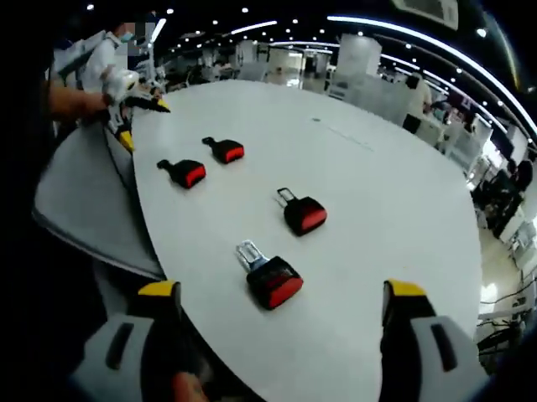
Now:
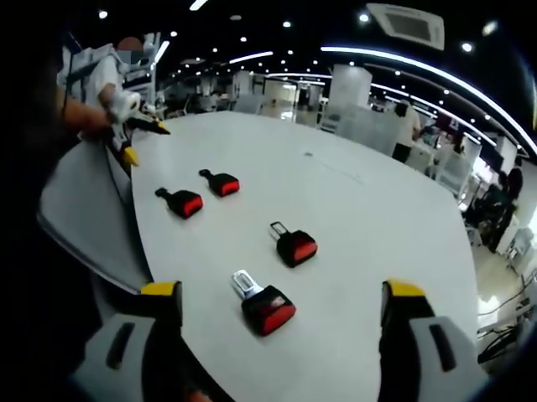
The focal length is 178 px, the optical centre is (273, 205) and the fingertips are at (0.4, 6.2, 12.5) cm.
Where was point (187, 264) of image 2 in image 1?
[190, 235]
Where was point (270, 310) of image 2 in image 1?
[276, 284]
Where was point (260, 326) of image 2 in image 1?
[266, 299]
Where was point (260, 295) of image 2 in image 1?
[266, 267]
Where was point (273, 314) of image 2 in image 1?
[279, 287]
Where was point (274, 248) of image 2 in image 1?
[281, 215]
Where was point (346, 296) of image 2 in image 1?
[353, 270]
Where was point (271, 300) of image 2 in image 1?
[278, 272]
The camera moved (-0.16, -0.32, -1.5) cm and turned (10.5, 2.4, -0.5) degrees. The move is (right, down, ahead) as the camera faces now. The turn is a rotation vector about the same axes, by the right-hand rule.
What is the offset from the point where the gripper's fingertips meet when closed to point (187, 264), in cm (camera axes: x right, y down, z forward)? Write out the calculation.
Same point in image 1: (190, 235)
Lens distortion: too large to triangulate
Depth ≈ 23.3 cm
Right of the camera ≈ -12.9 cm
Down from the camera ≈ 8.8 cm
Offset = (right, down, depth) − fingertips = (-12.9, 8.8, 23.3) − (0.4, 6.2, 12.5) = (-13.3, 2.6, 10.8) cm
Is that point where the fingertips would close? no
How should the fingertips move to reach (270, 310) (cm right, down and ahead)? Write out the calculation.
Same point in image 1: (276, 284)
Lens distortion: too large to triangulate
Depth ≈ 16.8 cm
Right of the camera ≈ -0.4 cm
Down from the camera ≈ 11.5 cm
Offset = (right, down, depth) − fingertips = (-0.4, 11.5, 16.8) − (0.4, 6.2, 12.5) = (-0.8, 5.3, 4.3) cm
Is that point where the fingertips would close? no
